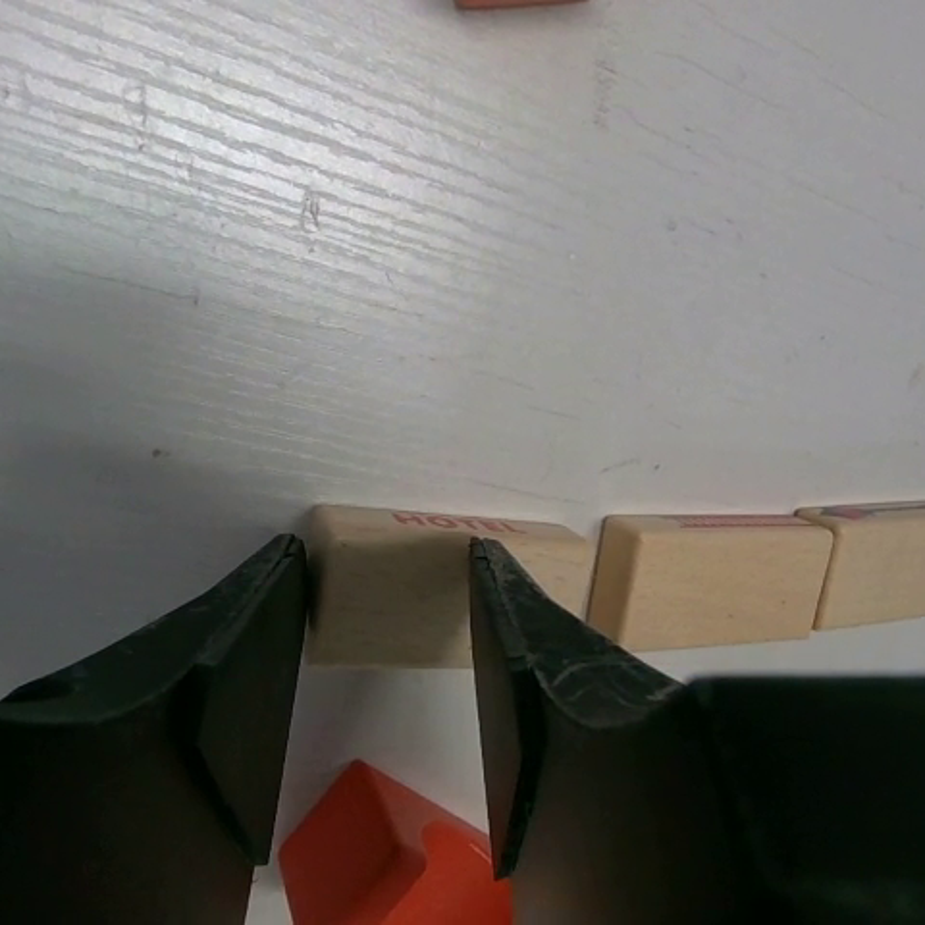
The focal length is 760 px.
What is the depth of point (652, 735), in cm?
4.2
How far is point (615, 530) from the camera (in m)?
0.17
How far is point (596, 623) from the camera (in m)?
0.18
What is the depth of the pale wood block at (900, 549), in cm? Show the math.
Physical size ≈ 3.2 cm
Opposite edges: (895, 503), (909, 618)
Apparent size = √((909 - 895)² + (618 - 503)²) = 116 px
Distance = focal length · physical size / apparent size = 760 · 3.2 / 116 = 21.0 cm
